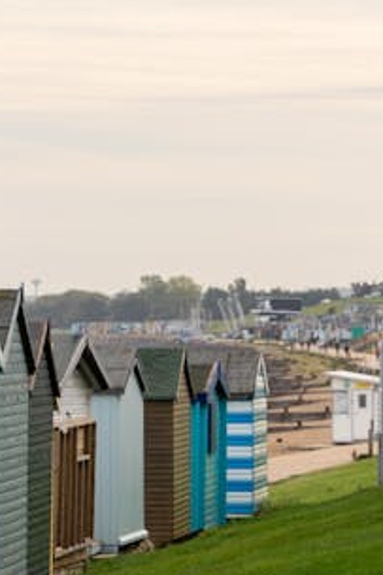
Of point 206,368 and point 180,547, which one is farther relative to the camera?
point 206,368

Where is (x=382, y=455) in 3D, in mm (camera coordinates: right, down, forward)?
(4145, 3648, 45357)

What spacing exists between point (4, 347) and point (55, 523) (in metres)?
7.78

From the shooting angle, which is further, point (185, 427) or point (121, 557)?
point (185, 427)

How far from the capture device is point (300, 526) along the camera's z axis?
3464cm

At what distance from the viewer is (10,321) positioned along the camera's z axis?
29560 mm

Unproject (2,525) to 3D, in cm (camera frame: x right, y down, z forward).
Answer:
(-264, 333, 2937)

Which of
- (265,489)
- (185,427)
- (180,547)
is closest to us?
(180,547)

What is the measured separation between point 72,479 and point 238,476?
2121 centimetres

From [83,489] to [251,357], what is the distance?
22.2 m

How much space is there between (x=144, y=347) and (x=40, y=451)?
1644 cm

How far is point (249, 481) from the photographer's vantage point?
58.6 meters

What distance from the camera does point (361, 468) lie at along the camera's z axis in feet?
249

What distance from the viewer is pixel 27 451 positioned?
31450 mm

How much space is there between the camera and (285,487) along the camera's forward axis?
75.4 metres

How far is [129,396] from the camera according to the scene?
43424mm

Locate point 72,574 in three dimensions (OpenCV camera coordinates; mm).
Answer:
(-2080, 5018, 36711)

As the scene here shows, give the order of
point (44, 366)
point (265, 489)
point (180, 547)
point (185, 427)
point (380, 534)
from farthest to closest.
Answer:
point (265, 489), point (185, 427), point (180, 547), point (44, 366), point (380, 534)

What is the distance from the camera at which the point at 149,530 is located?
46.8m

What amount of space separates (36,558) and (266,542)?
12.3 ft

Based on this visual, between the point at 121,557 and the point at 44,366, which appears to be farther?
the point at 121,557

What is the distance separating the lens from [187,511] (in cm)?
4994

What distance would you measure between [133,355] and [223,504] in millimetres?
13989
